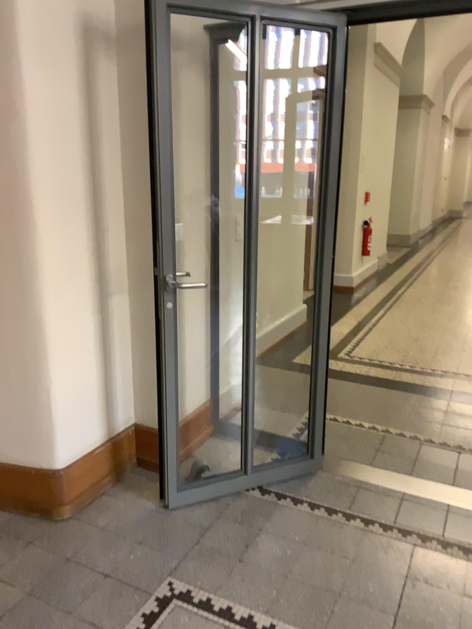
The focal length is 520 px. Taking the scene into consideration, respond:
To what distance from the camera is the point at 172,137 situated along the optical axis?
205cm

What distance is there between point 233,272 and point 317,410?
831mm

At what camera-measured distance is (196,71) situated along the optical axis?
2.57 metres

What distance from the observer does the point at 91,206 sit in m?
2.26

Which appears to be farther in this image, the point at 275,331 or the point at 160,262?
the point at 275,331

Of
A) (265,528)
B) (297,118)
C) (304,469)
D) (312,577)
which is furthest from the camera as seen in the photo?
(297,118)

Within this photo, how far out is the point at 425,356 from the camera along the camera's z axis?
4230 mm

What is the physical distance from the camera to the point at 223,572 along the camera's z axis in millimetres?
1977

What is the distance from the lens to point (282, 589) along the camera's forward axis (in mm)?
1894

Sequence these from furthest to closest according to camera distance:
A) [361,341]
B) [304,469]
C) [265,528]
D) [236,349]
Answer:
[361,341] → [236,349] → [304,469] → [265,528]

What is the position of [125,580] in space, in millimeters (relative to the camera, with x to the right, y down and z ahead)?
(-404, 1005, 1928)

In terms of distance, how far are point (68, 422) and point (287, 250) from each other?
9.11 ft

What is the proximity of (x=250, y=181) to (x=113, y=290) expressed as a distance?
82 centimetres

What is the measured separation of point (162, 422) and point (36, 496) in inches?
25.8

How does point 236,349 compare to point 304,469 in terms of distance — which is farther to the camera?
point 236,349

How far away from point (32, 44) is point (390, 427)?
8.72ft

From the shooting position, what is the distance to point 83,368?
2.33m

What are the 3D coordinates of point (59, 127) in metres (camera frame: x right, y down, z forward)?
(-0.68, -0.70, 2.03)

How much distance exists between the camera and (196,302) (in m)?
2.87

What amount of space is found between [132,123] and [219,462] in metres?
1.66

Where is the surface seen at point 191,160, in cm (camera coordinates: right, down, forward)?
(-22, -76, 268)

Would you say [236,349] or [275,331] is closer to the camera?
[236,349]

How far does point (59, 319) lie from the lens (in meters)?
2.17
